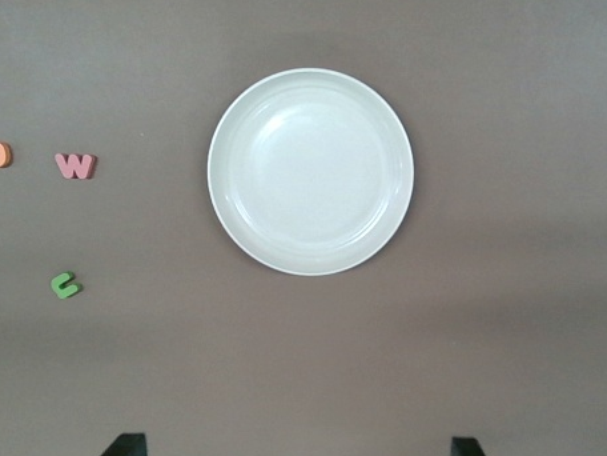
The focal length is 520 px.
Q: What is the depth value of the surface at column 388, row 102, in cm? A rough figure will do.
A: 51
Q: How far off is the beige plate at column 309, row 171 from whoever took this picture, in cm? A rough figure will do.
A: 52
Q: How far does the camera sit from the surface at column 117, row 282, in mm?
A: 560
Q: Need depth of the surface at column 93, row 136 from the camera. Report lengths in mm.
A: 531
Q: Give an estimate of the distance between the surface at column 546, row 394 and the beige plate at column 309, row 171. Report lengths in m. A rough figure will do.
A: 0.37
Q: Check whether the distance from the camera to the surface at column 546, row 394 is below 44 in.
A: Yes
